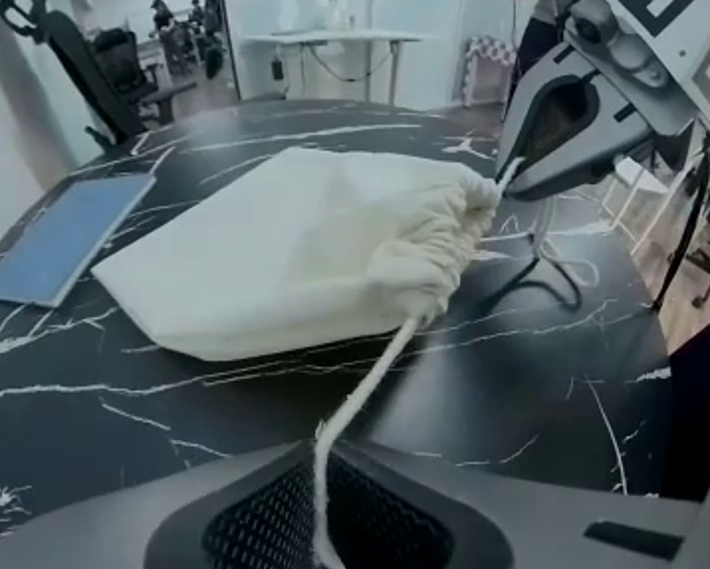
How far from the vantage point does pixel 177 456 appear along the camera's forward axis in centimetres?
13.1

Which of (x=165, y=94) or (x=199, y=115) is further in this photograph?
(x=165, y=94)

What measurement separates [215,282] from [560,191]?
0.794 feet

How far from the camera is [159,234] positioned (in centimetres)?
23.8

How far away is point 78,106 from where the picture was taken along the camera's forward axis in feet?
2.632

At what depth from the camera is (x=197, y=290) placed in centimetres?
19.2

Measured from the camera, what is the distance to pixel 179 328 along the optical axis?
0.557 feet

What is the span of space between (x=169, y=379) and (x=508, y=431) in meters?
0.210

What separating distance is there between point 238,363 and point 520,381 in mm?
183

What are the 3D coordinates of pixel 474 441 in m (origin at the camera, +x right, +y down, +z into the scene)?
(0.070, 0.088, 0.155)

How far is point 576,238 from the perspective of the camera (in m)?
0.295

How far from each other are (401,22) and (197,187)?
281.2cm

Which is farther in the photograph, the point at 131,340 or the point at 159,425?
the point at 131,340

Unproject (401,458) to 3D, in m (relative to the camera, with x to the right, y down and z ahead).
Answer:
(0.016, 0.056, 0.089)

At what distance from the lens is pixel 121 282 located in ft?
0.653

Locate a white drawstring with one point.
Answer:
[381,363]

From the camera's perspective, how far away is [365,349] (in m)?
0.190

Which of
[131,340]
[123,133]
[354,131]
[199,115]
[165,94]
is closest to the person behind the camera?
[131,340]
